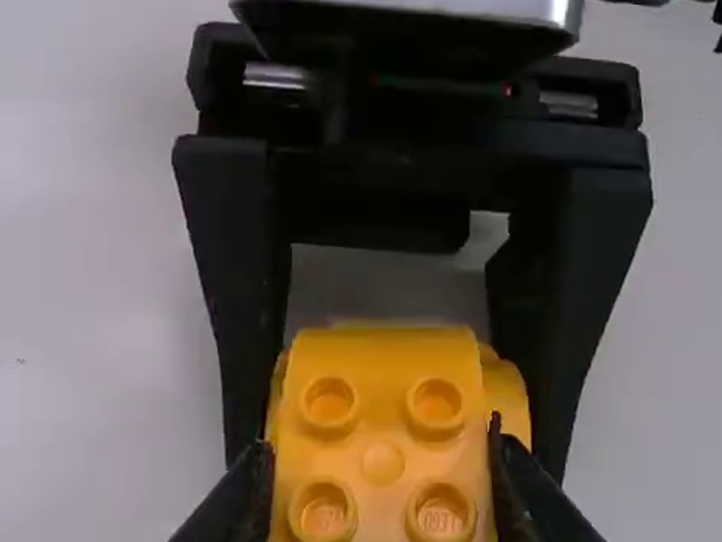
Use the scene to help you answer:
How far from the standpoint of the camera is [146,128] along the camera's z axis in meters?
0.231

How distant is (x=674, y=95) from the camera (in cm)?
26.1

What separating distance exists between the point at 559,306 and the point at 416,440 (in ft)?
0.144

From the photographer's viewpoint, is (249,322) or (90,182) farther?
(90,182)

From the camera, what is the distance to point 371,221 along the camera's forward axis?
0.161 m

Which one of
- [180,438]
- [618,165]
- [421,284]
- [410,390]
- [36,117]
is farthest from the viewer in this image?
[36,117]

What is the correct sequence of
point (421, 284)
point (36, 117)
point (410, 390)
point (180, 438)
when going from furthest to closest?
1. point (36, 117)
2. point (421, 284)
3. point (180, 438)
4. point (410, 390)

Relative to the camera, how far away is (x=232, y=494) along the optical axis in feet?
0.246

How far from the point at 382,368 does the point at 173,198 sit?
0.132m

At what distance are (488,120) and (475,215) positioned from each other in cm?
8.9

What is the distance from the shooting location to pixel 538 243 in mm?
130

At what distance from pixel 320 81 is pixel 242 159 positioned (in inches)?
0.95

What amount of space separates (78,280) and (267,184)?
0.096 metres

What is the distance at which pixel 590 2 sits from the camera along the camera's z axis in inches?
12.22

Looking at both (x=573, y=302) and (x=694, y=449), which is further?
(x=694, y=449)

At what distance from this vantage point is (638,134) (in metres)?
0.122

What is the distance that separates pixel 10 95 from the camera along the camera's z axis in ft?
0.787

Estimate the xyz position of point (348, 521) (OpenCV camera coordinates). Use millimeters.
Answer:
(-2, 36, 87)

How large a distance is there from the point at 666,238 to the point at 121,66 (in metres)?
0.226

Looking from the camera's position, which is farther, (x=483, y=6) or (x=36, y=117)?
(x=36, y=117)

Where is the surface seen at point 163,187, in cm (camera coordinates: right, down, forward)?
(-6.8, -2.9, 21.1)

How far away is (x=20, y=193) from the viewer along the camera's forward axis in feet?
0.677

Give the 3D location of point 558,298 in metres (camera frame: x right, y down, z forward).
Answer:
(0.039, 0.006, 0.120)
